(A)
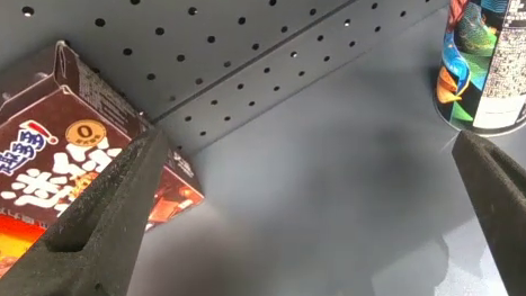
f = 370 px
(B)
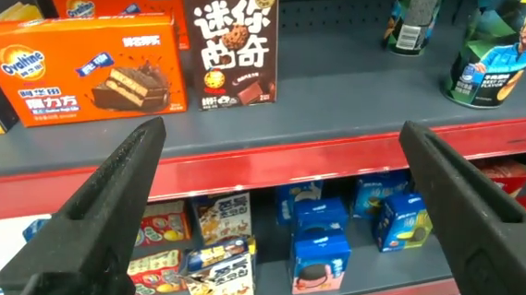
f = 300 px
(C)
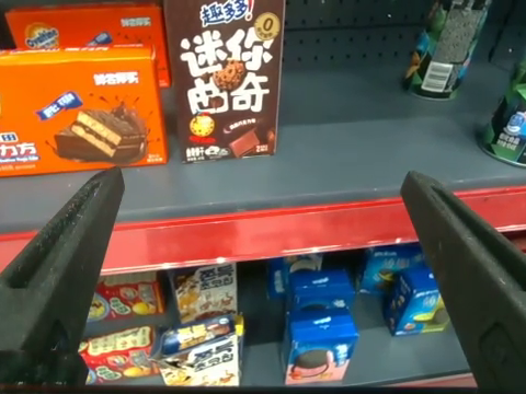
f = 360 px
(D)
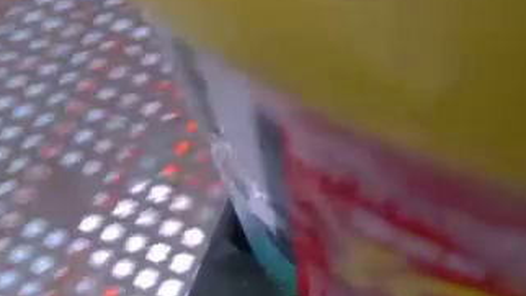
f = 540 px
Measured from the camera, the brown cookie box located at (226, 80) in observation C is 29.6 cm away.
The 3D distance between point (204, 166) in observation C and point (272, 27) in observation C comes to 13.0 cm.
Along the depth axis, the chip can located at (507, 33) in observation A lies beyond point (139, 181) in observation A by 7.4 cm.
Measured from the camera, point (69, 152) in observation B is 29.0 cm away.
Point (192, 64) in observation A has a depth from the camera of 26.7 cm.
